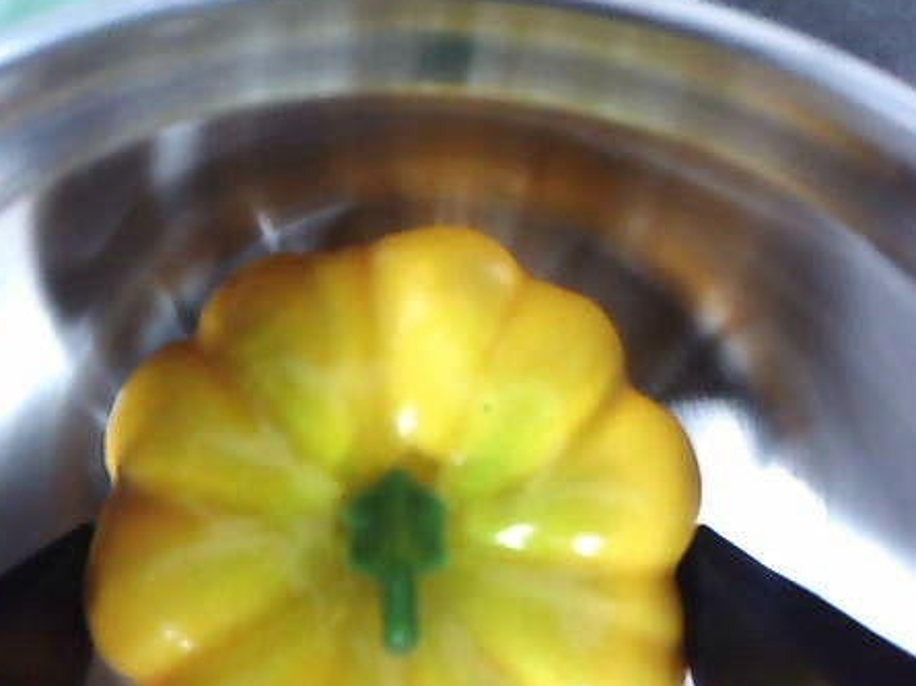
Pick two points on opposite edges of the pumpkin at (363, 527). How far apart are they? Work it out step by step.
Actual size ≈ 7.0 cm
Endpoints: (99, 527), (692, 527)
Apparent size = 692 − 99 = 593 px
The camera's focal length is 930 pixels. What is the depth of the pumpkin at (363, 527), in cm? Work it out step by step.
Distance = focal length × actual size / apparent size = 930 × 7.0 / 593 = 11.0 cm
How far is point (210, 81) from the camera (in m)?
0.119
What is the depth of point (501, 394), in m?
0.110
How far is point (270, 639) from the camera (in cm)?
10.5
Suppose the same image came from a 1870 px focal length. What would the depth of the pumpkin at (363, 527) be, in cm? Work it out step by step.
Distance = focal length × actual size / apparent size = 1870 × 7.0 / 593 = 22.1 cm
